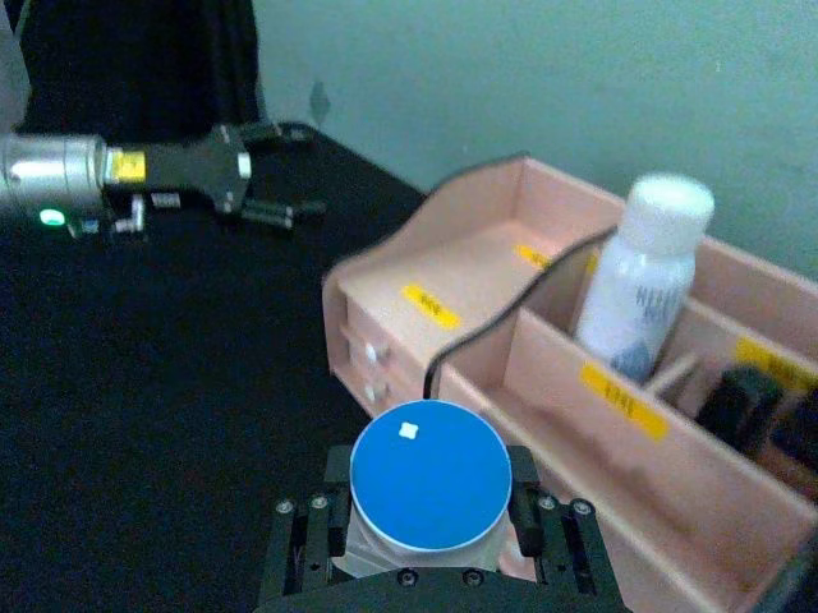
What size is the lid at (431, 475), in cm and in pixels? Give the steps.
Real span ≈ 4.5 cm
Endpoints: (352, 475), (510, 475)
Apparent span = 510 - 352 = 158 px
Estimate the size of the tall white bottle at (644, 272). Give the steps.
Real span ≈ 9.7 cm
Endpoints: (604, 360), (687, 178)
Apparent span = √((687 - 604)² + (360 - 178)²) = 200 px
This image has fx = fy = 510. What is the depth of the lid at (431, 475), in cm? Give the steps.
Depth = focal length · real span / apparent span = 510 · 4.5 / 158 = 14.5 cm
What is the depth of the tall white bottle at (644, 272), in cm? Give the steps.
Depth = focal length · real span / apparent span = 510 · 9.7 / 200 = 24.7 cm
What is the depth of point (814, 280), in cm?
34.6
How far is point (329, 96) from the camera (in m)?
0.771
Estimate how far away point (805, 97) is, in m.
0.314
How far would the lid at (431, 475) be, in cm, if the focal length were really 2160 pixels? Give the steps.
Depth = focal length · real span / apparent span = 2160 · 4.5 / 158 = 61.5 cm
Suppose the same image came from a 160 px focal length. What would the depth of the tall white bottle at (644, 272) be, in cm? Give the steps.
Depth = focal length · real span / apparent span = 160 · 9.7 / 200 = 7.8 cm
